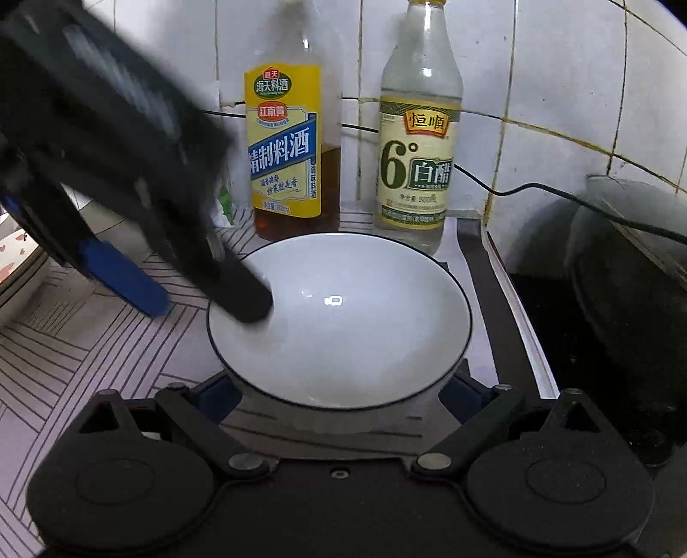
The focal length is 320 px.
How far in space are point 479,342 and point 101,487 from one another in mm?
210

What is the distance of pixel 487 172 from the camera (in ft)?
0.957

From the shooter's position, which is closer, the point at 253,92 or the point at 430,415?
the point at 430,415

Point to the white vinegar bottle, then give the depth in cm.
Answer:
[418,146], 21.1 cm

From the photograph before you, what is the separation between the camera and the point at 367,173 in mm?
318

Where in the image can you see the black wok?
(623, 300)

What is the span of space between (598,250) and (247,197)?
335 millimetres

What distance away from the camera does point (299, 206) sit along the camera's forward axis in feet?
0.840

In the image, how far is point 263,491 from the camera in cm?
4.8

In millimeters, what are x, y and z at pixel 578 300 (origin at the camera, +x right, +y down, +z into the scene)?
(170, 4, 183)

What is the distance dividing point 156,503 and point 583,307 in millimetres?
245

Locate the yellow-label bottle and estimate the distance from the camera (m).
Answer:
(287, 150), 0.231 m

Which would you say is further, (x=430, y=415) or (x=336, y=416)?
(x=430, y=415)

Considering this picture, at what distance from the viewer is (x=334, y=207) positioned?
0.931ft

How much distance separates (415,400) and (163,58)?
0.394 m

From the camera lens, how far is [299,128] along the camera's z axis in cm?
21.7

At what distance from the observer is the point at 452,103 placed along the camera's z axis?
0.192 meters

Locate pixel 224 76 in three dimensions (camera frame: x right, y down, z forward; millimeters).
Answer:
(-120, -223, 255)

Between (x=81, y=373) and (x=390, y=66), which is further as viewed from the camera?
(x=390, y=66)

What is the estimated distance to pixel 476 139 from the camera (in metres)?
0.273
